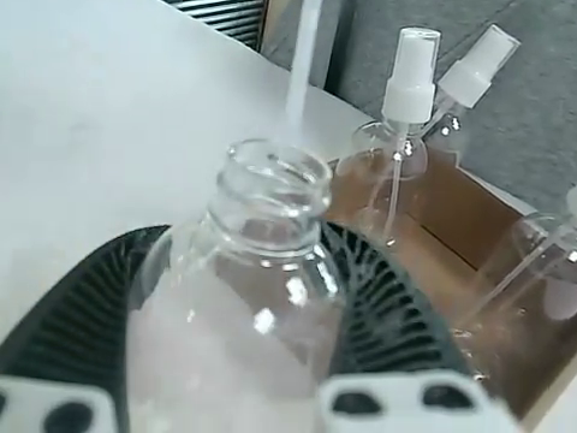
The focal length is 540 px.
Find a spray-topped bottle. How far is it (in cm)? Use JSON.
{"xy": [465, 83], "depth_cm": 27.1}
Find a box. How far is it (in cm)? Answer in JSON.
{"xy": [452, 231], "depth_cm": 35.4}
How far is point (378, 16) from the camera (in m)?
0.472
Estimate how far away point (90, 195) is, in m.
0.316
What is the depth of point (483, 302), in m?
0.253
